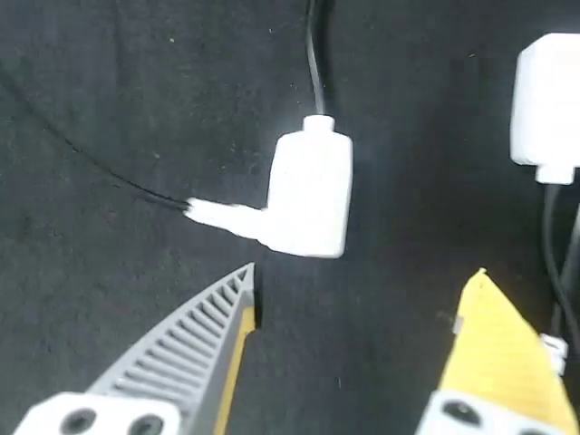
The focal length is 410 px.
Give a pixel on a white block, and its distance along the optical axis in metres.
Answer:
(310, 192), 0.151 metres

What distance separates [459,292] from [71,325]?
179 millimetres

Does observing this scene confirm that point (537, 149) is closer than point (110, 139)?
Yes

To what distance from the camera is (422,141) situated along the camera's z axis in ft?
0.596

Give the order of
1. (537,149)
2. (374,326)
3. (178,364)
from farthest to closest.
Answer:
(374,326) → (537,149) → (178,364)

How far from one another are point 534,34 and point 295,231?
0.135 m

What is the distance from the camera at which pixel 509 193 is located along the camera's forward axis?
18.0 centimetres

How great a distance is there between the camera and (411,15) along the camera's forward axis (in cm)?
18.0

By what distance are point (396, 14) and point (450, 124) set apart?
54 mm

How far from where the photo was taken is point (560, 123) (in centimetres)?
16.1

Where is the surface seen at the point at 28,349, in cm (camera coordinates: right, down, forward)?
(-11.9, 6.5, 19.6)

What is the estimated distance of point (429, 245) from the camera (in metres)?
0.183

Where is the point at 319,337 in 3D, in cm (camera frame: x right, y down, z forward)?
(1.8, 5.7, 18.7)

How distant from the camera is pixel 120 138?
0.623ft

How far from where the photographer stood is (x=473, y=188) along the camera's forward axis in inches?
7.12

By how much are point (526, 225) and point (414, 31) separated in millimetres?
97

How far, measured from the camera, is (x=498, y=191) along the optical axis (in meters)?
0.180
